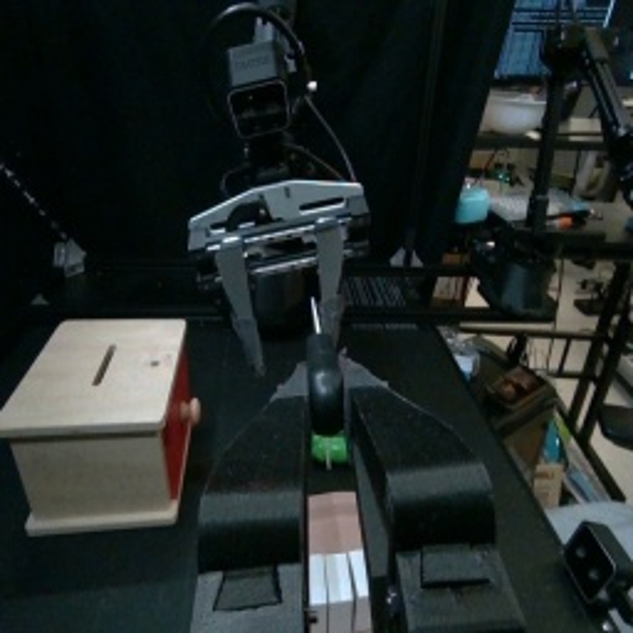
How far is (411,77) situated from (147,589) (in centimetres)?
76.1

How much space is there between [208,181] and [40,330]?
14.17 inches

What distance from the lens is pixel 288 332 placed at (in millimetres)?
660

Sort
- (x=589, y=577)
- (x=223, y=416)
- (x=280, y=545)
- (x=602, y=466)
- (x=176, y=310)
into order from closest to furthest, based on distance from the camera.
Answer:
1. (x=280, y=545)
2. (x=589, y=577)
3. (x=223, y=416)
4. (x=176, y=310)
5. (x=602, y=466)

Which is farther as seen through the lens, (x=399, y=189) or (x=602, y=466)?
(x=602, y=466)

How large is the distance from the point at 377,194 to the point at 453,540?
0.811 m

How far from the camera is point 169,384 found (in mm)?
382

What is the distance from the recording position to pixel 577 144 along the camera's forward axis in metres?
1.004

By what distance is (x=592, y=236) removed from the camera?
98.2 cm

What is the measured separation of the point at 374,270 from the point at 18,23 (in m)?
0.725

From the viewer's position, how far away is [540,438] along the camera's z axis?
103.9 cm

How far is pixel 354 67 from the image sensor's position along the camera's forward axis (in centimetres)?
74.6

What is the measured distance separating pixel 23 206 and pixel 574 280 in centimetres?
323.4

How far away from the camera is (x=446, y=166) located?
2.728ft

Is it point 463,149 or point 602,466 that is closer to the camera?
point 463,149

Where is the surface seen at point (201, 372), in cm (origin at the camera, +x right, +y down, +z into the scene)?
(-17.1, 5.8, 57.5)

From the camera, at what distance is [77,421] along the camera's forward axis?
1.120ft

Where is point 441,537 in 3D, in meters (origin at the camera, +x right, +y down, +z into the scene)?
(0.023, 0.030, 0.071)

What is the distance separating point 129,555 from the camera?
14.71 inches

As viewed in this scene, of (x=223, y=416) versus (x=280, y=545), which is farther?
(x=223, y=416)

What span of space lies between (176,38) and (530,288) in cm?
74.8

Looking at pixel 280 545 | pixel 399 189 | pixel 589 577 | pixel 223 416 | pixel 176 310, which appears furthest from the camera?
pixel 399 189

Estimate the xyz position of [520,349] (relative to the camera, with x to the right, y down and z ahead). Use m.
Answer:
(0.539, 0.060, 1.022)
